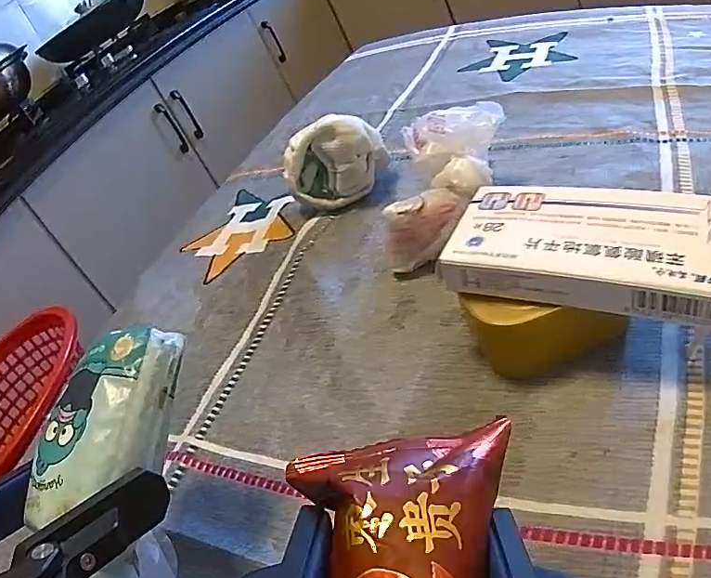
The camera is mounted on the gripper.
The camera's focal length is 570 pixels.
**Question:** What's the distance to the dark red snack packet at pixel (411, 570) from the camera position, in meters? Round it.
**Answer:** 0.09 meters

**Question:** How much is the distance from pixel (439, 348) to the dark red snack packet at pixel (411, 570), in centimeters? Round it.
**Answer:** 15 centimeters

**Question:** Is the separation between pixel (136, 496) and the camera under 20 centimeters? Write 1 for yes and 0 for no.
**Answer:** 1

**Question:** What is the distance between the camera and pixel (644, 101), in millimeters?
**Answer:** 324 millimeters

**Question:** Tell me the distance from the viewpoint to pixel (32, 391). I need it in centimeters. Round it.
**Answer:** 47 centimeters

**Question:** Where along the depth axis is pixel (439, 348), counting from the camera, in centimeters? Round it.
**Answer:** 23 centimeters

